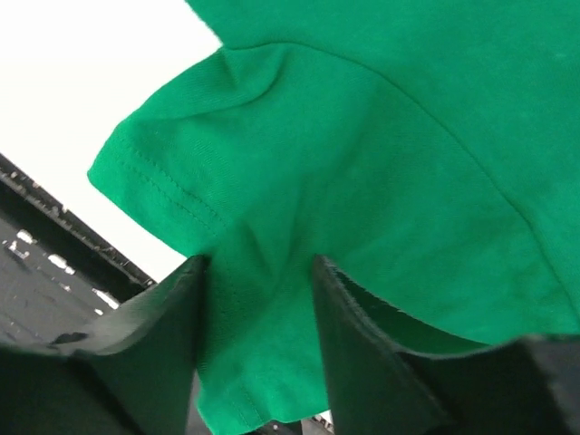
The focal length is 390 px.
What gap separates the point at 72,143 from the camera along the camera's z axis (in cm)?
13.3

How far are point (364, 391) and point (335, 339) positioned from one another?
0.101 feet

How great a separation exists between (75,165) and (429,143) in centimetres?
12.4

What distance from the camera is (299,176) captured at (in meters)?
0.13

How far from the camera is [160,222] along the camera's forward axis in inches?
5.35

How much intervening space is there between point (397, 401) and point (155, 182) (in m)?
0.10

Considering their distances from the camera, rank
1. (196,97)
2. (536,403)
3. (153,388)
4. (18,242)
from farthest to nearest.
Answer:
(18,242) → (196,97) → (153,388) → (536,403)

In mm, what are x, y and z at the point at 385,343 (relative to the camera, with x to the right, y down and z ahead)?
(17, 22, 70)

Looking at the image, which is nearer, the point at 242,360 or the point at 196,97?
the point at 196,97

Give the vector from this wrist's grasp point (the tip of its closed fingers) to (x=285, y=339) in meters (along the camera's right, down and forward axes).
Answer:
(0.011, 0.032, 0.010)

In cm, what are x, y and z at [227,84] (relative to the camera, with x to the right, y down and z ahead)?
(-2.0, -4.2, 12.2)

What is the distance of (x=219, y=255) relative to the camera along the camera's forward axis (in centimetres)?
13.9

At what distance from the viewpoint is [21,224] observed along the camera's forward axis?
0.14 m

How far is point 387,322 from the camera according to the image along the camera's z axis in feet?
0.28

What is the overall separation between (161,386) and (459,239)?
4.44 inches

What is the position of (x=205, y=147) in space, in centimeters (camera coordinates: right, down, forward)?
(-2.8, -2.3, 12.7)

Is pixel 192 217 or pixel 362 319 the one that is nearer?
pixel 362 319

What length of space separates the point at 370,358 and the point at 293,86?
84 mm

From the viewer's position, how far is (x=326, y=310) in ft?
0.40

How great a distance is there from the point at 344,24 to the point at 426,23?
0.077ft

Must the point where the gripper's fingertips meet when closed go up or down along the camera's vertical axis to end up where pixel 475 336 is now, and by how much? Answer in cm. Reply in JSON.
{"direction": "down", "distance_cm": 3.0}

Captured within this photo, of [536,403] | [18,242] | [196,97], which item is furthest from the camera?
[18,242]

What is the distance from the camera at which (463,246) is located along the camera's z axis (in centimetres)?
14.8

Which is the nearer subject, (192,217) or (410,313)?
(192,217)

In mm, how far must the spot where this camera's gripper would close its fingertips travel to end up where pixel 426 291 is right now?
65

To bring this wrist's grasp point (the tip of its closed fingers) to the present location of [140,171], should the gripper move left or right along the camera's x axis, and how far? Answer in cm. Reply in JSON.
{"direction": "left", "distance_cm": 3.8}

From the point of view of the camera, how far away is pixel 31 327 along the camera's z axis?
0.523 feet
